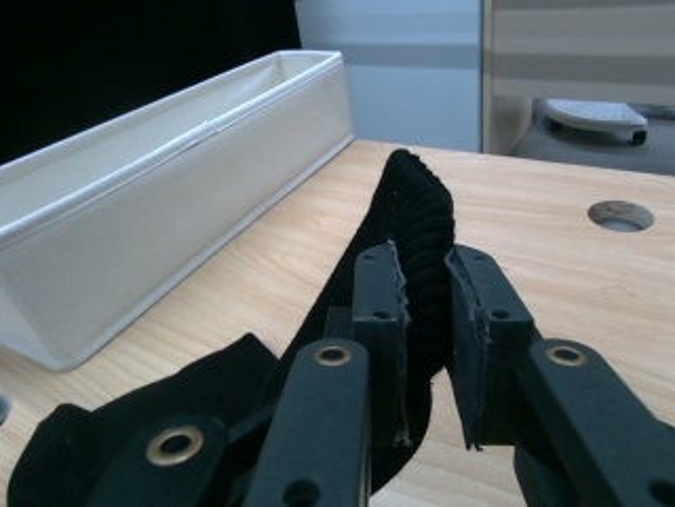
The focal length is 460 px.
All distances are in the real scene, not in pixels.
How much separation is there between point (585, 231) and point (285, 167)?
0.281 m

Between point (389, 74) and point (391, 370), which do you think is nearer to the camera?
point (391, 370)

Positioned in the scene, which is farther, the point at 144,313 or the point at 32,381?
the point at 144,313

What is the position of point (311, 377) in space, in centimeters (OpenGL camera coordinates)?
(-0.4, -1.8, -6.7)

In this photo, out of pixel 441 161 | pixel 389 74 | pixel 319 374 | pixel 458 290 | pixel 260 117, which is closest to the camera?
pixel 319 374

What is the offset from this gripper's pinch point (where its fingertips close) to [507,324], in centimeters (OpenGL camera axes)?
(0.8, -0.5, 3.8)

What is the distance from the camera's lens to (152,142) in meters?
0.444

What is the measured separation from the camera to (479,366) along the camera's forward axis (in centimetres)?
7.6

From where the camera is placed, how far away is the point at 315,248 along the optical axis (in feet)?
1.272

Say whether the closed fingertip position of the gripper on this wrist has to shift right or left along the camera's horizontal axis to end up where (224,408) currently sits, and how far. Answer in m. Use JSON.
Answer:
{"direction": "left", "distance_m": 0.081}

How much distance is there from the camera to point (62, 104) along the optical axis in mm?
1069

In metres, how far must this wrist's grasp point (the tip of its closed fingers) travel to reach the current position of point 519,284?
0.224

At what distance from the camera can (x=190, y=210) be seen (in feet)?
1.223

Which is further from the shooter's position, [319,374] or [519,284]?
[519,284]

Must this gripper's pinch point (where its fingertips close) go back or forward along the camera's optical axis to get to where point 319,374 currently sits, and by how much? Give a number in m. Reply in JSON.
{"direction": "back", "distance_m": 0.043}

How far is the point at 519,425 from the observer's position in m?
0.072

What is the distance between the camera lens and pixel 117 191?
315mm

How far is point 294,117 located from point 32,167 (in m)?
0.219

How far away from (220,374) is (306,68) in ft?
1.301

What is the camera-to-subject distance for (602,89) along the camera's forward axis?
1.282 m

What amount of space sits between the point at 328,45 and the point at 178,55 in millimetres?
538

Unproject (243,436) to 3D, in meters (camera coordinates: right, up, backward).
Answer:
(-0.013, -0.025, -0.065)

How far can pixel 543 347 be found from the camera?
70 millimetres

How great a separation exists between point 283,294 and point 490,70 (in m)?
1.320

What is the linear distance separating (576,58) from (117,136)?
1.314 meters

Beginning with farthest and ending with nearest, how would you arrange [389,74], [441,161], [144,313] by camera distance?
[389,74], [441,161], [144,313]

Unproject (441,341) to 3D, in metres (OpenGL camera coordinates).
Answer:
(0.022, -0.018, -0.093)
